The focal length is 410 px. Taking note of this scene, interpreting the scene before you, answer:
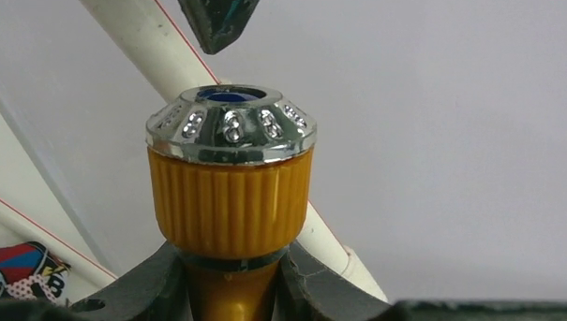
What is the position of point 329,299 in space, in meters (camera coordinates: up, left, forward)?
(-0.027, -0.009, 0.078)

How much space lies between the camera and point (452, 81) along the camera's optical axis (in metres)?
0.490

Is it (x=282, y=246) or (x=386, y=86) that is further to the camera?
(x=386, y=86)

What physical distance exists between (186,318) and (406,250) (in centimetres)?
48.8

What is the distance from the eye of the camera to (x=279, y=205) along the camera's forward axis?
0.085m

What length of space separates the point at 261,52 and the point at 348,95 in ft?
0.389

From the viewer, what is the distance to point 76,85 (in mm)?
551

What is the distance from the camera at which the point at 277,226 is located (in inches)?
3.43

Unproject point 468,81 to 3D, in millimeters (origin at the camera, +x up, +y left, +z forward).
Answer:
(88, -206, 487)

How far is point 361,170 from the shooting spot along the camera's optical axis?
0.530 m

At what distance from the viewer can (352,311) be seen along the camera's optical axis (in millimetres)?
70

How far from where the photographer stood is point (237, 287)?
9.2cm

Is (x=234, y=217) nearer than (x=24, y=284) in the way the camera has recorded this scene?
Yes

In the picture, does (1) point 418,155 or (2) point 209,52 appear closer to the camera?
(2) point 209,52

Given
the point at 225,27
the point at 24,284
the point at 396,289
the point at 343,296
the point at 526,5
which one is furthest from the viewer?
the point at 396,289

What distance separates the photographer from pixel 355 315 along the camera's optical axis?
0.068 meters

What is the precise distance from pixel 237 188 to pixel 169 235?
23mm

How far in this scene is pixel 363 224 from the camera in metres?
0.546

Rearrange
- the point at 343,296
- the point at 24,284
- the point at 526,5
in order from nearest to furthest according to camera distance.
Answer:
the point at 343,296 → the point at 24,284 → the point at 526,5

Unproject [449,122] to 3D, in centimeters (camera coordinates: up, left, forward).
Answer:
(4.4, -19.2, 50.0)

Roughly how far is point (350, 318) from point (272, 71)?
18.52 inches

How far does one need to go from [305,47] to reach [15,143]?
421 millimetres

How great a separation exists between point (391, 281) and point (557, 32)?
1.122 feet
